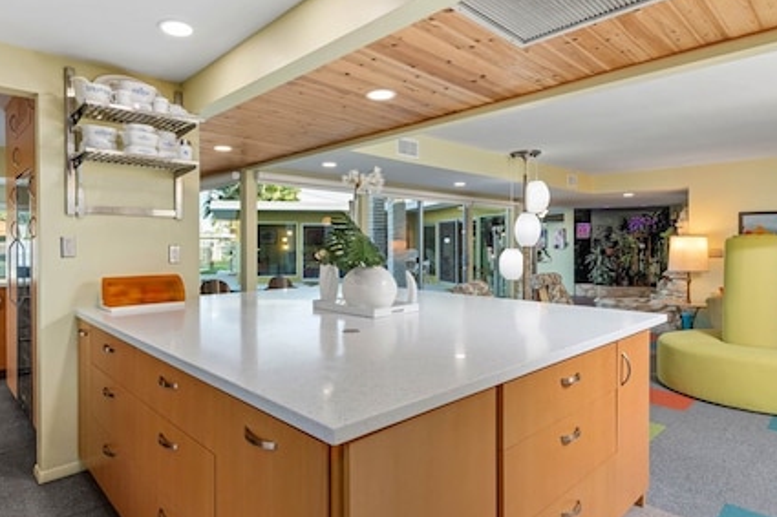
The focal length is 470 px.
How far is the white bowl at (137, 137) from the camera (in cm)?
253.5
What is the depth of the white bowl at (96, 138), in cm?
244.7
